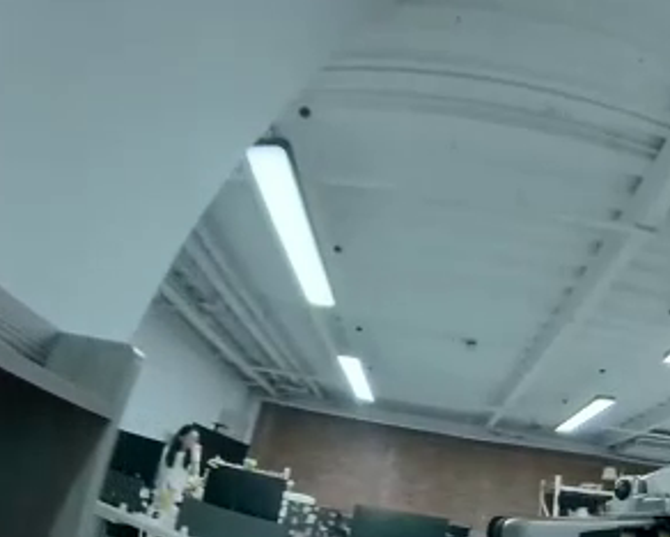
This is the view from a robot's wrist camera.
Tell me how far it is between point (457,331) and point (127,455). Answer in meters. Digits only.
3.084
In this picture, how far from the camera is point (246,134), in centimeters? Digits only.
62.2
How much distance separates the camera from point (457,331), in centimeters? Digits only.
302.3
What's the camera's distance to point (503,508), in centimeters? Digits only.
325.2
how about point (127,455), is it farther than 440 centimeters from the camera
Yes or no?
No
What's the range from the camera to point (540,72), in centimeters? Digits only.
129.9
